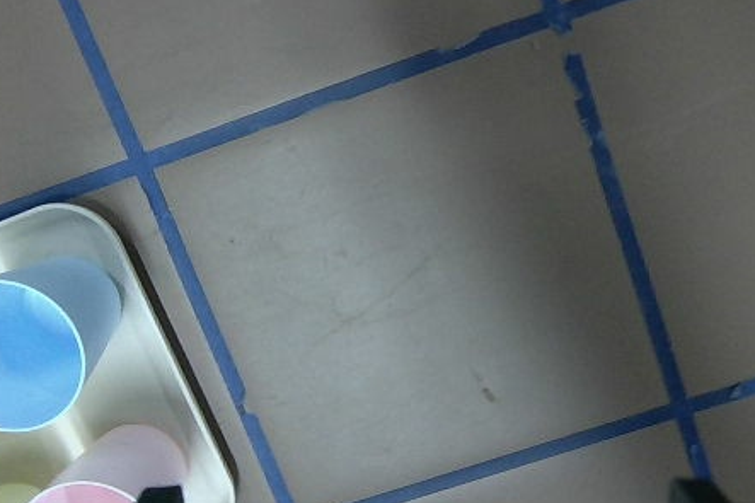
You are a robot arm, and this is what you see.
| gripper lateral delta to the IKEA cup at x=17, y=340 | Left 20.2 cm |
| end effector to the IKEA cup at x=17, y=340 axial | 26.8 cm |
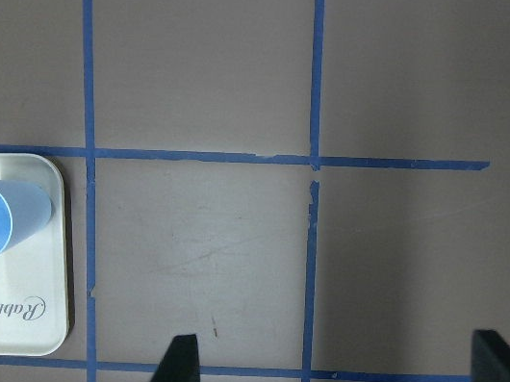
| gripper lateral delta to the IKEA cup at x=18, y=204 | Left 27.5 cm |
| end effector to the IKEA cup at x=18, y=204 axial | 25.6 cm |
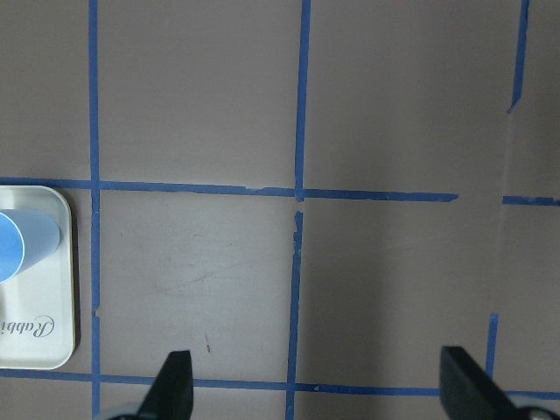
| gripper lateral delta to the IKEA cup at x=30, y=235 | Left 27.1 cm |
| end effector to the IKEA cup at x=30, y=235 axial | 25.2 cm |
